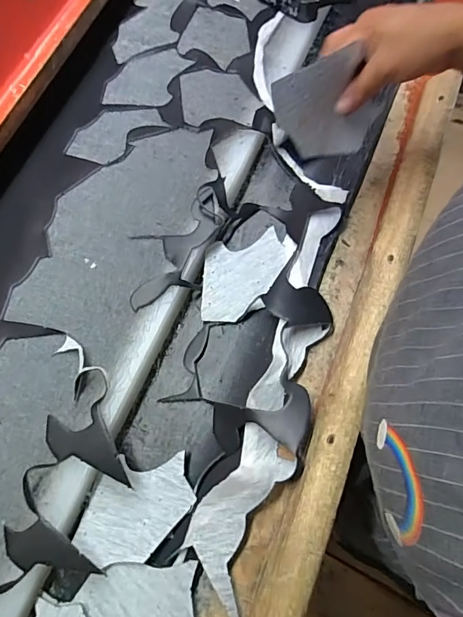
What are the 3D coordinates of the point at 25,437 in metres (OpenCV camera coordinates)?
(-0.218, 0.134, 0.447)

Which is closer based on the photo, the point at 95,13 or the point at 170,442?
the point at 170,442

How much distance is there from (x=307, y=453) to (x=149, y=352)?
19.7 centimetres

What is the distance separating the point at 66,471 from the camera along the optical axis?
1.415 ft

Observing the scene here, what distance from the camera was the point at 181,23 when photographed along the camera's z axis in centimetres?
63.5

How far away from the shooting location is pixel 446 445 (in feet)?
0.656

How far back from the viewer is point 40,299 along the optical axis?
0.499 meters

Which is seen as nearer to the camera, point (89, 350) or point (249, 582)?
point (249, 582)

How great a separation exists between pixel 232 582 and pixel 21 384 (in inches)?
11.66

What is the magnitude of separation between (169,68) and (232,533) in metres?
0.608

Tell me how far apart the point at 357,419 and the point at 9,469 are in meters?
0.353

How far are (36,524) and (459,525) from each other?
38.6 centimetres

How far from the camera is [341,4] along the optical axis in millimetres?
618

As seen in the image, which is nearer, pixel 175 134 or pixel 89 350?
pixel 89 350

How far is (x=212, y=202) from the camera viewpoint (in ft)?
1.715

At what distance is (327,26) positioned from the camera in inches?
26.20

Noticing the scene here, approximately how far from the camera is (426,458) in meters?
0.209

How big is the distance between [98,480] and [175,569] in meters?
0.118

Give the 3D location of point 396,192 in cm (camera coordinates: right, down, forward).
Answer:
(19.1, -13.7, 49.0)

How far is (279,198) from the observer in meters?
0.556

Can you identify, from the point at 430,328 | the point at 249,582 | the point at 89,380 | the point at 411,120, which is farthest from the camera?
the point at 411,120

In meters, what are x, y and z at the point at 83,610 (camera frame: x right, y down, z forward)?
(-0.142, 0.286, 0.412)

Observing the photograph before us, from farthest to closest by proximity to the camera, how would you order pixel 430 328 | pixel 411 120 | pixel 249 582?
pixel 411 120 → pixel 249 582 → pixel 430 328
